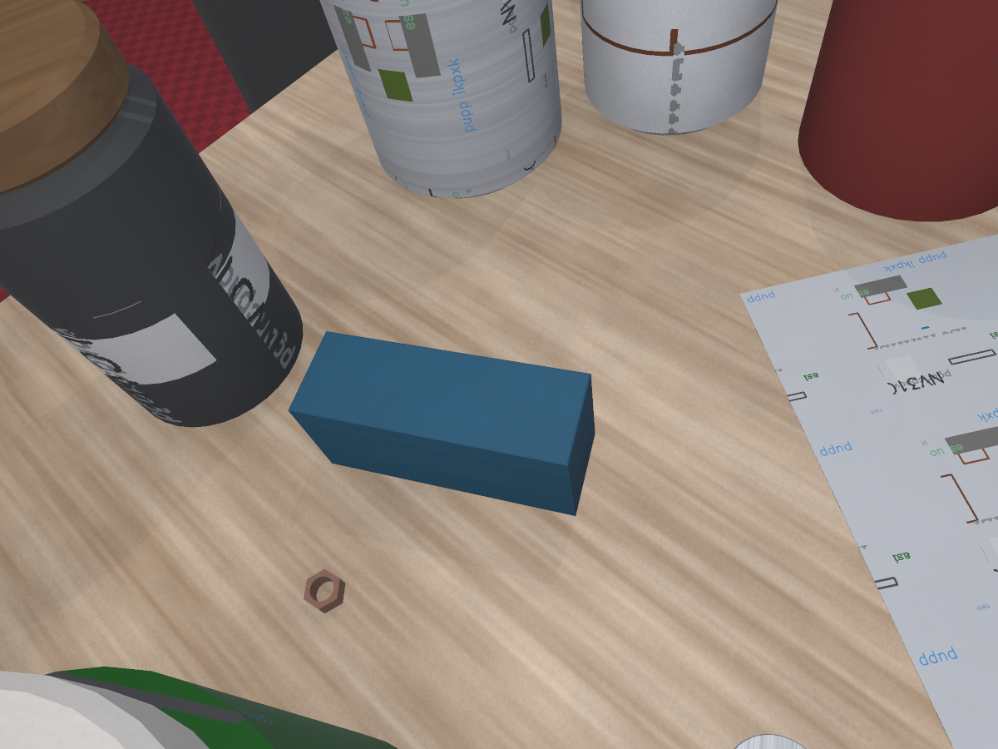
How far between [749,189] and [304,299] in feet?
0.548

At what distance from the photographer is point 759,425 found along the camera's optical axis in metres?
0.205

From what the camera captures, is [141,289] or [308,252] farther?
[308,252]

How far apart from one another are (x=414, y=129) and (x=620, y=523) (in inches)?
5.79

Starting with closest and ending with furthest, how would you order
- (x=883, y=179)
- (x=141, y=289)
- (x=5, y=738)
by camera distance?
(x=5, y=738), (x=141, y=289), (x=883, y=179)

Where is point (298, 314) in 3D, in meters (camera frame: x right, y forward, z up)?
(-0.069, 0.241, 0.020)

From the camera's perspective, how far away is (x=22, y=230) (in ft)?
0.495

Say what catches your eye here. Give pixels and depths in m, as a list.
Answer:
- block [450, 419]: 0.180 m

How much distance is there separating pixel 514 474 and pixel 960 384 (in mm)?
133

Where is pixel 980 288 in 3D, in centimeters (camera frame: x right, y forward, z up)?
(15.0, 21.8, 2.7)

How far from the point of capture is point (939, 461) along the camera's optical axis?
191 mm

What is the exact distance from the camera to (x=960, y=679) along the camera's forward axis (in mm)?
164

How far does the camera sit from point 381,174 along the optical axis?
11.30 inches

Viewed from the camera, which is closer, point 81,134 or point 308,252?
point 81,134

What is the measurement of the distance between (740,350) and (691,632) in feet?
0.288

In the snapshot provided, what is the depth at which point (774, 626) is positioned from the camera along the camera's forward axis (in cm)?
17.6

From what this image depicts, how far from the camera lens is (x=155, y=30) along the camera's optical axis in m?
2.024

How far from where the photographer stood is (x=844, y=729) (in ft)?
0.532
